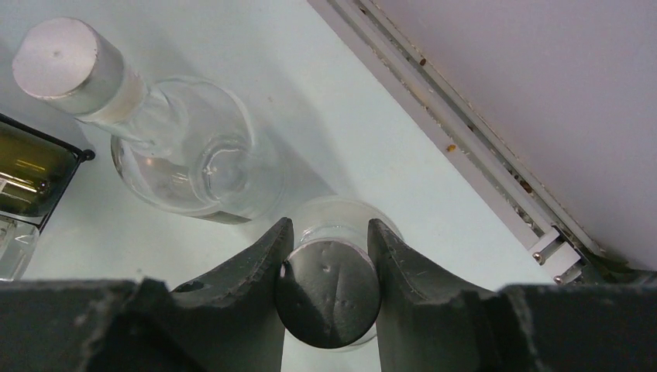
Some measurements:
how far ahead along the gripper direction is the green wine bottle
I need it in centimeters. 12.2 centimeters
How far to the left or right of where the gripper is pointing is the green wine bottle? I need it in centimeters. Left by 26.2 centimeters
